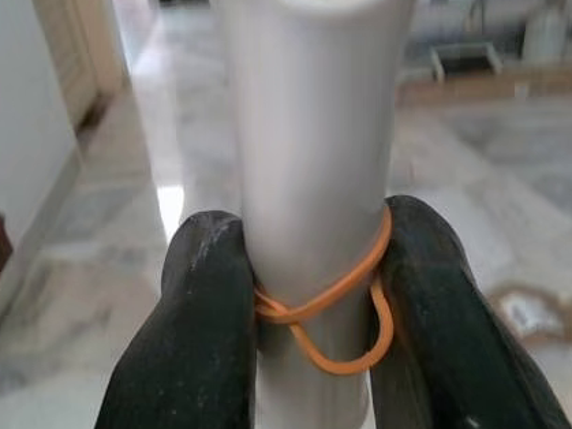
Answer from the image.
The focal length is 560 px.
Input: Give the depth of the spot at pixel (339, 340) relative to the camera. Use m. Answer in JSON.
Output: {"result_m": 0.081}
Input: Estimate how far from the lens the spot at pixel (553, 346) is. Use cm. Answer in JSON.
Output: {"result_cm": 104.8}
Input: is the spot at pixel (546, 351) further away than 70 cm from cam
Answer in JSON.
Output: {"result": true}
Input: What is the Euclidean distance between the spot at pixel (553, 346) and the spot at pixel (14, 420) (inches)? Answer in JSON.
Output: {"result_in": 38.8}
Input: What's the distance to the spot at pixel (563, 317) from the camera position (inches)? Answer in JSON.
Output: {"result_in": 41.7}
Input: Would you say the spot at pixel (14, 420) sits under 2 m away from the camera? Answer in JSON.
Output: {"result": true}
